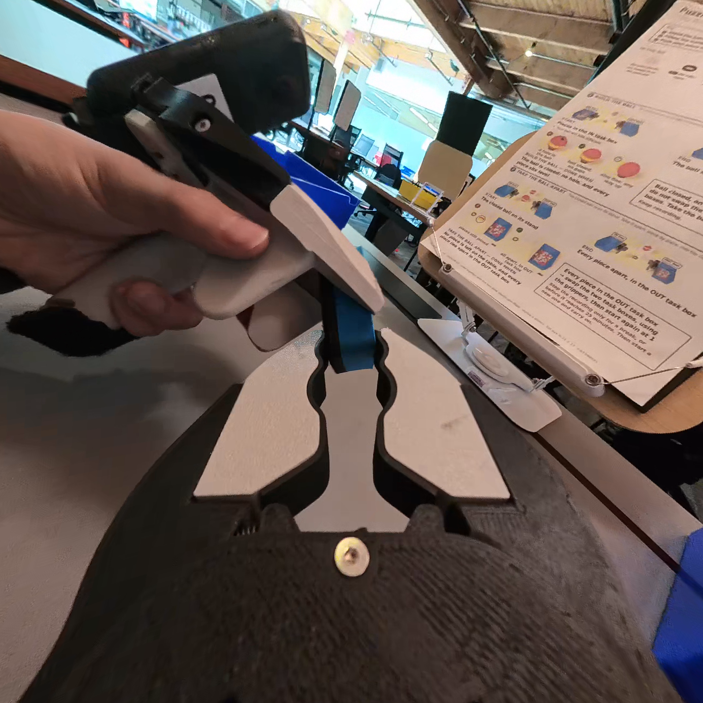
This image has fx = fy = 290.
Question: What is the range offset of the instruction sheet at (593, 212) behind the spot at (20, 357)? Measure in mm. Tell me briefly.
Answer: Approximately 158 millimetres.

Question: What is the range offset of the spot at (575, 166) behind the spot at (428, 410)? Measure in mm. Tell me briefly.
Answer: Approximately 261 millimetres.

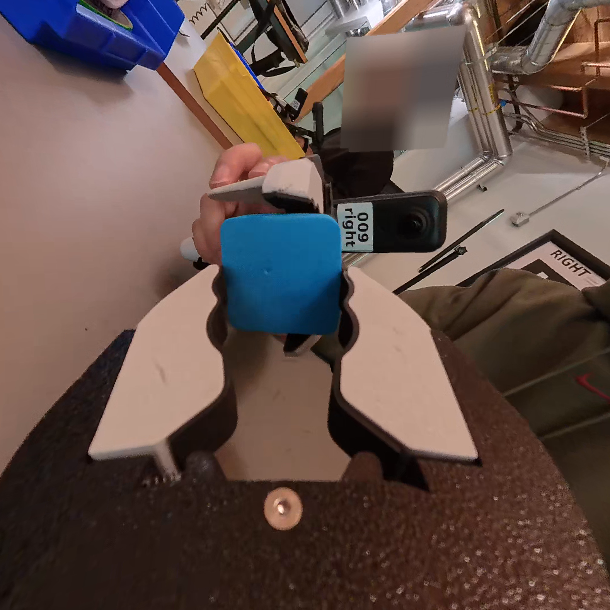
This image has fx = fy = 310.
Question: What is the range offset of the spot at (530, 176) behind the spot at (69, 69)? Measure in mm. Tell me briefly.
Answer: Approximately 3200 millimetres.

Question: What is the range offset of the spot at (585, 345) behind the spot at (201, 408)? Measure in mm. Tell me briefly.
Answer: Approximately 284 millimetres.

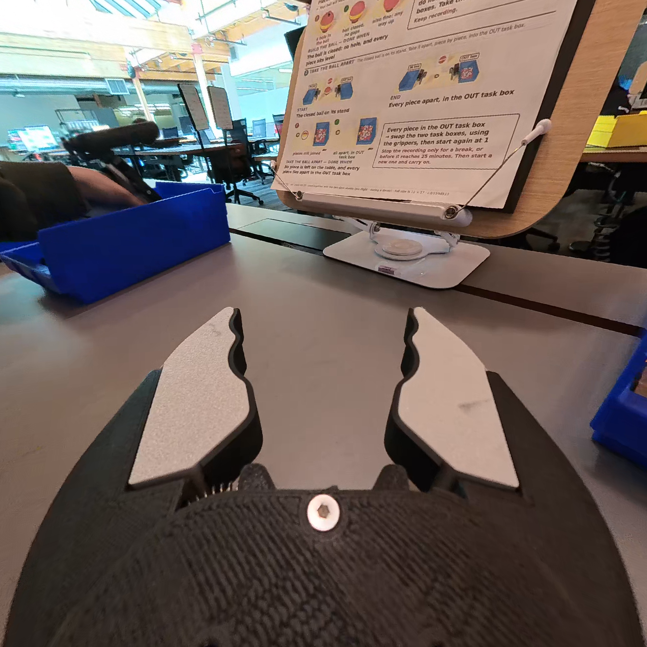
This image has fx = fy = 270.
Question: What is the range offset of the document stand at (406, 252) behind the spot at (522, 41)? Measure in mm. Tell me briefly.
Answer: Approximately 187 millimetres.

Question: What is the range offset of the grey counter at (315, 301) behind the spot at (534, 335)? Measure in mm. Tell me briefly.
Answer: Approximately 81 millimetres.

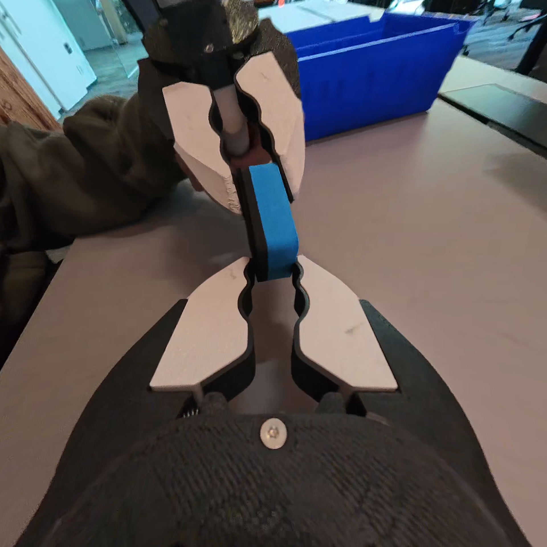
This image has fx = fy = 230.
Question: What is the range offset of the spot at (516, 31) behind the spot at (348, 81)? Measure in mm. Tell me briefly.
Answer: Approximately 2568 millimetres.

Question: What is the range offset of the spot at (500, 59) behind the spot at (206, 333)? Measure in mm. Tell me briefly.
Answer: Approximately 2418 millimetres.

